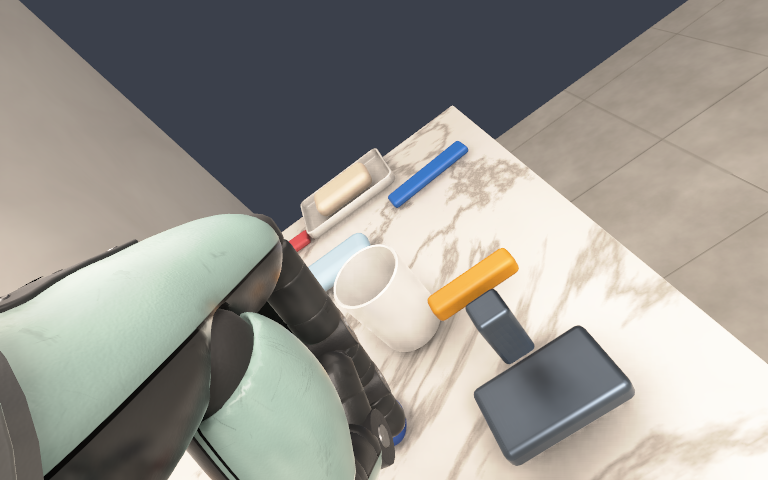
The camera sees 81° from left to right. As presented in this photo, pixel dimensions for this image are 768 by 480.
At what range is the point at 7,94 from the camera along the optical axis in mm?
1068

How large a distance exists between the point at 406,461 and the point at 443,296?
159mm

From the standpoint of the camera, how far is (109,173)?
4.033 feet

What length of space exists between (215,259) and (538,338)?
35.8 cm

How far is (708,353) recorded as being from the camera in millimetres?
321

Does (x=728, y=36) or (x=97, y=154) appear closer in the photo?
(x=97, y=154)

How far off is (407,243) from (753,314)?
1.053 meters

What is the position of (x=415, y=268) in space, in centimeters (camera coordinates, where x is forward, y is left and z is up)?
(53.9, -3.8, -3.4)

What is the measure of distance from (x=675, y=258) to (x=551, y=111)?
3.143 ft

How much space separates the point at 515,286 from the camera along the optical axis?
446mm

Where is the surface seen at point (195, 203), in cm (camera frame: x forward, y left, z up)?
(156.5, 65.4, 12.7)

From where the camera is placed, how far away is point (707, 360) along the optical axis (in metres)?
0.319

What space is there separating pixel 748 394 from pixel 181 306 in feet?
1.183

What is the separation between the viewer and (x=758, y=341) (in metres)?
1.077

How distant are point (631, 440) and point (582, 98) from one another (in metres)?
1.942

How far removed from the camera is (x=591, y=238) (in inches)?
17.02

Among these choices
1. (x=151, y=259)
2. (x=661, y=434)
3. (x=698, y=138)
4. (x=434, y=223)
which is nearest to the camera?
(x=151, y=259)

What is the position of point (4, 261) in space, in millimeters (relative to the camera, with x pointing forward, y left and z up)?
(789, 664, -38)

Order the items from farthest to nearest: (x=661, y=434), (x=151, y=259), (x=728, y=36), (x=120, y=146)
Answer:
(x=728, y=36)
(x=120, y=146)
(x=661, y=434)
(x=151, y=259)

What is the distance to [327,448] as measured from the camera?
0.092 metres

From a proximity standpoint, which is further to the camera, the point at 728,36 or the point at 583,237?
the point at 728,36

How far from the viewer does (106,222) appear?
1.091 metres

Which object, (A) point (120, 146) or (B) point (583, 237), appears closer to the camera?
(B) point (583, 237)
